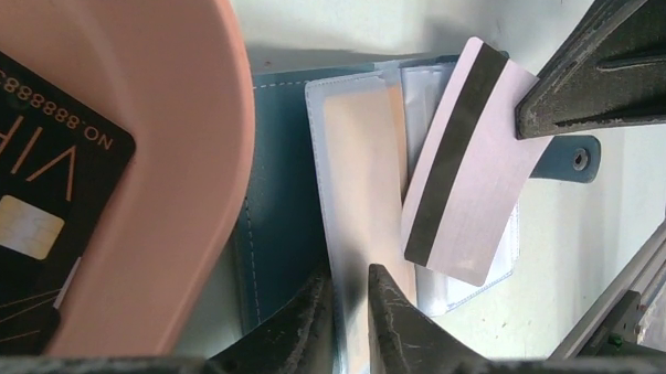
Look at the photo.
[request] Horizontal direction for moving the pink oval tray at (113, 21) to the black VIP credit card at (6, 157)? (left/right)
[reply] left
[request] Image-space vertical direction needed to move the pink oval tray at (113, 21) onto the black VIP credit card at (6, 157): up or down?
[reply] down
